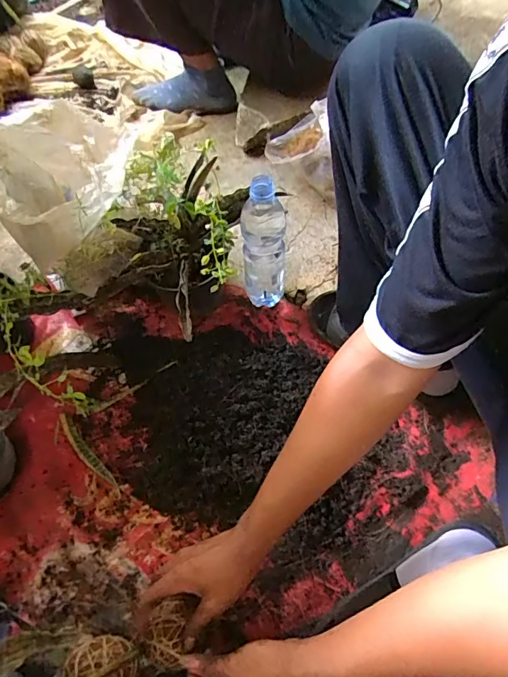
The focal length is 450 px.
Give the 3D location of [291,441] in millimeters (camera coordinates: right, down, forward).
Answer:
(36, 98, 426)

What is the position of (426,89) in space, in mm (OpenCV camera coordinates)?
(151, -218, 391)

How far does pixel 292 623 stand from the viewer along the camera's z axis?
0.527 metres

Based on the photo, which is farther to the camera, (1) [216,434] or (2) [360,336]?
(1) [216,434]

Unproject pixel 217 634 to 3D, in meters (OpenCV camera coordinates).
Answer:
(-0.043, 0.348, 0.524)

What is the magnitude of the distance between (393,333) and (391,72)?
9.09 inches

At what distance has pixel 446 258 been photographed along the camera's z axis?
0.982ft

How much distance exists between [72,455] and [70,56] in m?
1.156

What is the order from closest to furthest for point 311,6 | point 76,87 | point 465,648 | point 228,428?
point 465,648 → point 228,428 → point 311,6 → point 76,87

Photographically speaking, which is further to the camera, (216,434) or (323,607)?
(216,434)

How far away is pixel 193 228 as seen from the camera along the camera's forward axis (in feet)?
2.278

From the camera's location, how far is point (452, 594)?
0.326 m

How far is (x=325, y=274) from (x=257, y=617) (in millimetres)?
537

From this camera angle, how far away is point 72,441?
2.129 feet

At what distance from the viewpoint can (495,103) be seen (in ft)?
0.794

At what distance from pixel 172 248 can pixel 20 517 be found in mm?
427

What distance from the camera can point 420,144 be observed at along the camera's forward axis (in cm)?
40.1

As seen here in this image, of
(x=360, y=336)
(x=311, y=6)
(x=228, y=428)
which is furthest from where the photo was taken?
(x=311, y=6)

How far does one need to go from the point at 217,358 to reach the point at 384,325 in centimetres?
38.0

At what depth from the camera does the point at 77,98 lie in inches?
43.51

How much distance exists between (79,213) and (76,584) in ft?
1.500

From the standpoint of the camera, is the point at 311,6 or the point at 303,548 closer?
the point at 303,548

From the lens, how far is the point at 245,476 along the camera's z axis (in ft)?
1.917
